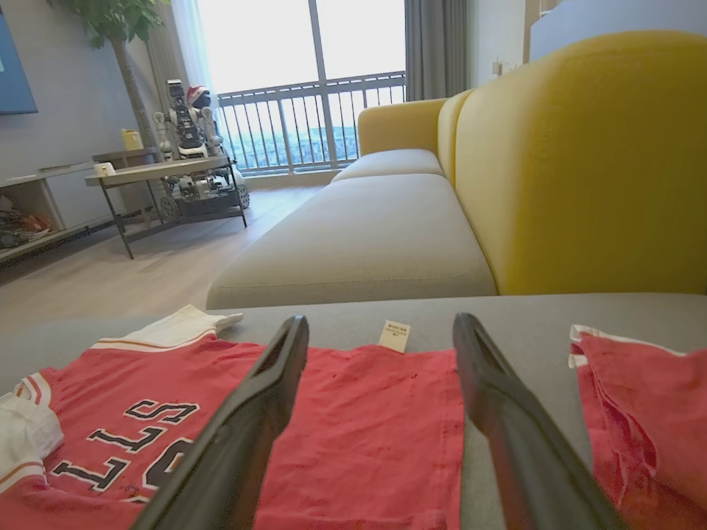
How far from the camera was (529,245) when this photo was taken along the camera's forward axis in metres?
0.567

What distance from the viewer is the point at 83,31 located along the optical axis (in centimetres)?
294.3

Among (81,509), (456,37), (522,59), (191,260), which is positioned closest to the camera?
(81,509)

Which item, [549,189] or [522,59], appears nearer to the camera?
[549,189]

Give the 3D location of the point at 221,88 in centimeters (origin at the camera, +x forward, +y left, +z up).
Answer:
(410.0, 140.6, 187.9)

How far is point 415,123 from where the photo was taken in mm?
2737

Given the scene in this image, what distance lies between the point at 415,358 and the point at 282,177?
3.937 metres

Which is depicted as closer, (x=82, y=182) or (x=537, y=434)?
(x=537, y=434)

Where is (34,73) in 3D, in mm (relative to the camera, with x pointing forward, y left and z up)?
(2520, 2101, 1267)

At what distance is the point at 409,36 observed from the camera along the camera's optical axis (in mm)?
3397

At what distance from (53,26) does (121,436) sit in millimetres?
3571

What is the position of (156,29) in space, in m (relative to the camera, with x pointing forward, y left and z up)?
(3.651, 1.860, 2.225)

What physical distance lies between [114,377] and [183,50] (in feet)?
14.033

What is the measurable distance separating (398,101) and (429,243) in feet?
11.243

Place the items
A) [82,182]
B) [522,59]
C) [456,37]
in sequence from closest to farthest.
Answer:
[522,59] < [82,182] < [456,37]

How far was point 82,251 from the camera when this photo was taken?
2450mm

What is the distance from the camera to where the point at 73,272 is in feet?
6.746

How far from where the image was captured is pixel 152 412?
0.312m

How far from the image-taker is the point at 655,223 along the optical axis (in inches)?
19.67

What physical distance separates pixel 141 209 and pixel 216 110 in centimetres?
158.4

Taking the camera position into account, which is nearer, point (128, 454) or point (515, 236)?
point (128, 454)

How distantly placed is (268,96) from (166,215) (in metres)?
1.826

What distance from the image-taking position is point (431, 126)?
270.5 centimetres
